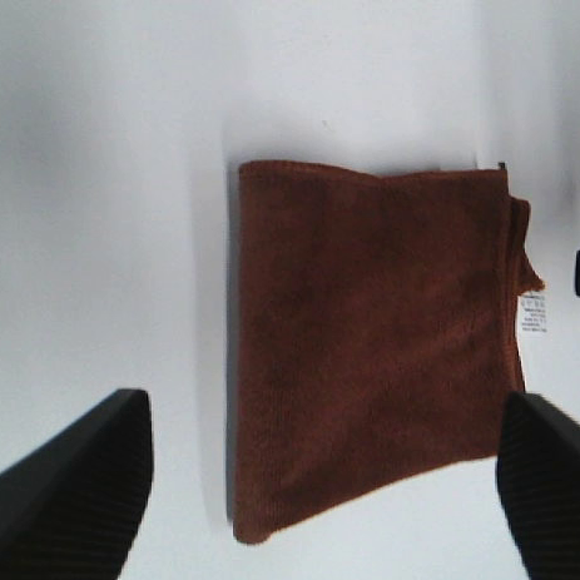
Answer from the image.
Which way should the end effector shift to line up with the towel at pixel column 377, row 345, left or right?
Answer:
Right.
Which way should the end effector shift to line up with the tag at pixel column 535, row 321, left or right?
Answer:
Right.
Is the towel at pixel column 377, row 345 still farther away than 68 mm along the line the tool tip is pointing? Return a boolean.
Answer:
True
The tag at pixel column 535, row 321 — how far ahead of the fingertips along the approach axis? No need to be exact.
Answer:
21 cm.
